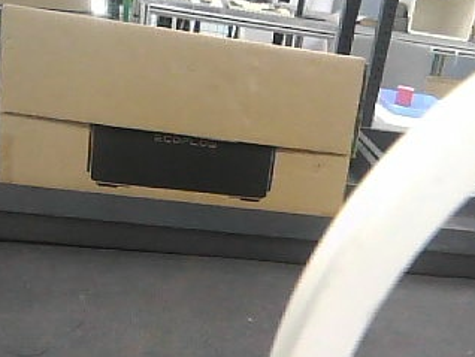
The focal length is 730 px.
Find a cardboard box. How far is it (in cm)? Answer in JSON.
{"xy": [171, 115], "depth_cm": 92.8}
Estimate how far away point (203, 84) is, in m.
0.922
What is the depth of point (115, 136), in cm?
92.7
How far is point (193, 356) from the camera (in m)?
0.765
